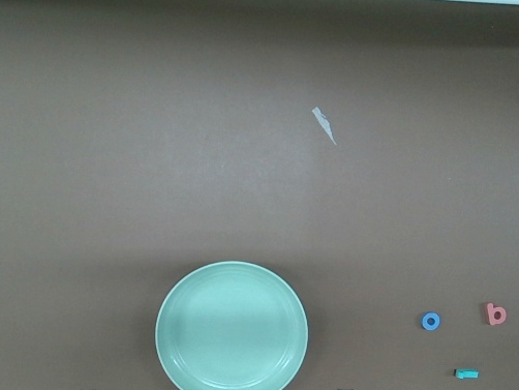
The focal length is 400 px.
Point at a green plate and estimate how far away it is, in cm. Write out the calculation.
Pixel: (233, 323)
Edge pixels: (156, 335), (307, 335)
Apparent size = 307 - 156 = 151 px
Real size ~ 19.9 cm
Distance from the camera = focal length * real size / apparent size = 400 * 19.9 / 151 = 52.7 cm
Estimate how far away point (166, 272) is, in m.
0.540
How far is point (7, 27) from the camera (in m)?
0.499
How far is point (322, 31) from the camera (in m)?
0.512
